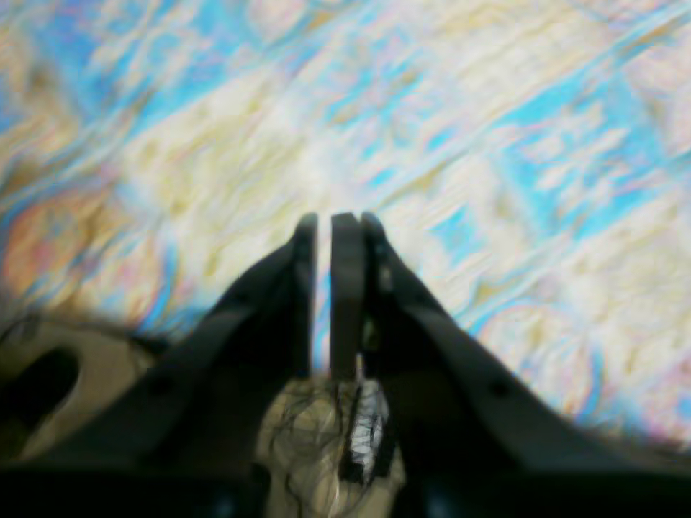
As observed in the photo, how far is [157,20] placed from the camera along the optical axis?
0.20m

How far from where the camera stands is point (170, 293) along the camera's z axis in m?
0.20

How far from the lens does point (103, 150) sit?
0.20 meters

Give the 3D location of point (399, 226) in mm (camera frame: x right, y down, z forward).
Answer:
(30, -18, 219)

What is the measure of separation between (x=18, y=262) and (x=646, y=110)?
366 millimetres

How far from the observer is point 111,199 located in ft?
0.65

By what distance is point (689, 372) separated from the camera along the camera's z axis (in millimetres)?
242

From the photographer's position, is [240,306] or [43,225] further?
[43,225]

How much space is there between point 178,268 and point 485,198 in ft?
0.57

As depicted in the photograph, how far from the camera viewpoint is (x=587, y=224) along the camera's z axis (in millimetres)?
236

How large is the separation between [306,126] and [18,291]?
0.17 meters

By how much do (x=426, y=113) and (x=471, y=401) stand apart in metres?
0.19

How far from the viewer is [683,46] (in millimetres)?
247

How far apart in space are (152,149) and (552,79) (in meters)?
0.23

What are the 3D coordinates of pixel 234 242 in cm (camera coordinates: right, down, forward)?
(-5.8, -0.8, 20.4)

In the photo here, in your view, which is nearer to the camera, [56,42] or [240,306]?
[240,306]

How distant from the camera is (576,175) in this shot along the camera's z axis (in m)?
0.23

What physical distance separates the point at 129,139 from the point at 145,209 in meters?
0.04

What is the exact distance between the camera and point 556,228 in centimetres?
23.3

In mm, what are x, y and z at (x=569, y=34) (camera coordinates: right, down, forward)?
(134, -135, 235)

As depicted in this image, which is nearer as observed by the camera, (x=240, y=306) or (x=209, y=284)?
(x=240, y=306)
